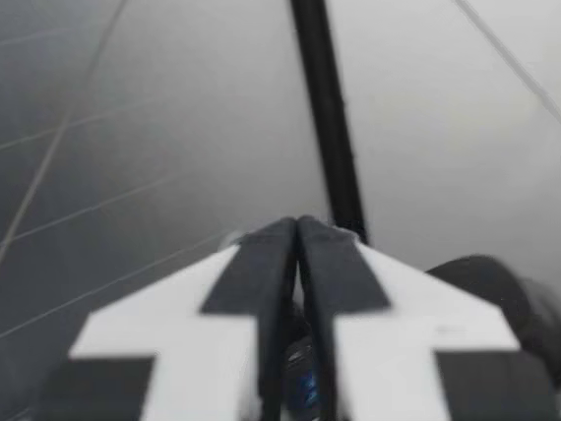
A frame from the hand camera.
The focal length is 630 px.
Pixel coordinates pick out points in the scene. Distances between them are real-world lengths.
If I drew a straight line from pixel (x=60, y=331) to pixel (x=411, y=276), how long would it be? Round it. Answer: 0.33 m
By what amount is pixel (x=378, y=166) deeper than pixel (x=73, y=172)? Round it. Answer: 0.14 m
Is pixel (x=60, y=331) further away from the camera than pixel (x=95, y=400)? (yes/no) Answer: Yes
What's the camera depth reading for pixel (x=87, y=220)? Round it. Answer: 0.36 m
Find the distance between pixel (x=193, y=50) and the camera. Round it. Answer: 0.39 m
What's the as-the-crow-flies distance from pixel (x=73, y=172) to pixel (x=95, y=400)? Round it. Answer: 0.31 m
